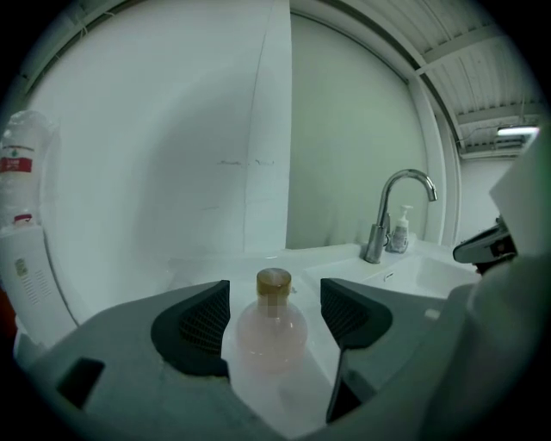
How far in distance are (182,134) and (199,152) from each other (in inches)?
2.29

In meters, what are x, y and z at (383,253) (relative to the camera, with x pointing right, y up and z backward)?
(0.367, -0.118, -0.362)

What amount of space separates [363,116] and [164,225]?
3.095ft

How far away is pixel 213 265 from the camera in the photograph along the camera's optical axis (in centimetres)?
22.6

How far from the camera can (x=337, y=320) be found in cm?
6.1

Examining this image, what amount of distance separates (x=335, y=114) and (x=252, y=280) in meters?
0.703

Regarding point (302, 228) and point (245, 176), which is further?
point (302, 228)

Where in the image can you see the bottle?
[271,336]

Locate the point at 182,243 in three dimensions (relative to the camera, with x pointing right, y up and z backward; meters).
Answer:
(-0.194, -0.050, -0.233)

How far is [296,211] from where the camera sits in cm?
45.1

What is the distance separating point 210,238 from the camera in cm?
24.7

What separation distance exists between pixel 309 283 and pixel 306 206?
28.9cm

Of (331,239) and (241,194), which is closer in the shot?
(241,194)

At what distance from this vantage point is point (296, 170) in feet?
1.437

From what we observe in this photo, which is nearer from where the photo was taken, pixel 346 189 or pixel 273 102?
pixel 273 102

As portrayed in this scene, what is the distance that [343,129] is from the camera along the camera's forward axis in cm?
48.0

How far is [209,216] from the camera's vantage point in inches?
9.56

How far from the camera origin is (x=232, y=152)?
24.0 centimetres
